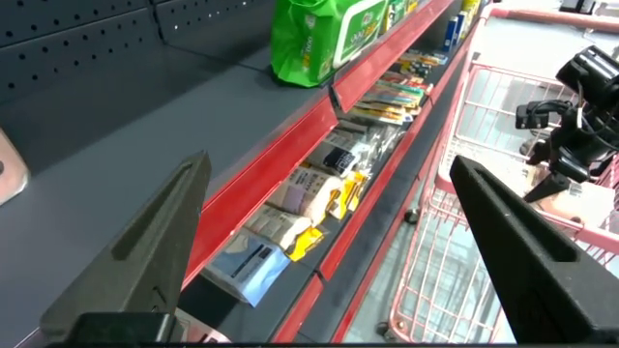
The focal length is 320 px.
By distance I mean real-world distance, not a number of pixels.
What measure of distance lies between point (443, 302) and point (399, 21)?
0.957 meters

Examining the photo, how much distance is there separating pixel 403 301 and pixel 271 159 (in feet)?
3.211

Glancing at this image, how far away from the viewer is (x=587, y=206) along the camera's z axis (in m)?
0.502

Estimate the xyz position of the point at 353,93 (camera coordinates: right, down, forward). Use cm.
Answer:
(6.1, -11.6, 42.3)

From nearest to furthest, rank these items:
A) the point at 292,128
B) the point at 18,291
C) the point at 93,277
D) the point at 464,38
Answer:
the point at 93,277, the point at 18,291, the point at 292,128, the point at 464,38

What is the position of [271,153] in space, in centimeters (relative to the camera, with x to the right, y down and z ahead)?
(-3.5, -2.6, 30.8)

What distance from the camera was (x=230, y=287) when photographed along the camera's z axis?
610 mm

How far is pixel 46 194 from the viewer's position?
0.277 meters

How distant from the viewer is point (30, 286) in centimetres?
21.0

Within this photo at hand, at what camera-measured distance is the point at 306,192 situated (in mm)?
755

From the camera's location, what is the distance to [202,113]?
0.352 metres

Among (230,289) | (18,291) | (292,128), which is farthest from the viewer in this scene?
(230,289)

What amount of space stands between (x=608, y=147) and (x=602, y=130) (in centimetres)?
2.7

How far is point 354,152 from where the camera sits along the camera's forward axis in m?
0.807

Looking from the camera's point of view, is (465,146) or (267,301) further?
(465,146)

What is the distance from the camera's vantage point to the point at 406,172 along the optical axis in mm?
1412

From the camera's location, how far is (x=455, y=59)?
1355mm

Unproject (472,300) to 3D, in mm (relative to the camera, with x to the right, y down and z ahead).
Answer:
(588, 428, 1124)

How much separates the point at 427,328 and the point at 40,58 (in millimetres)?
1055

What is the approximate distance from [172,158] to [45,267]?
0.126 metres

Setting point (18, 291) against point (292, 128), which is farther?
point (292, 128)

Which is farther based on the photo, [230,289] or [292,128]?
[230,289]

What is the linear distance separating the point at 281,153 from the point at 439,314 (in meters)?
1.011
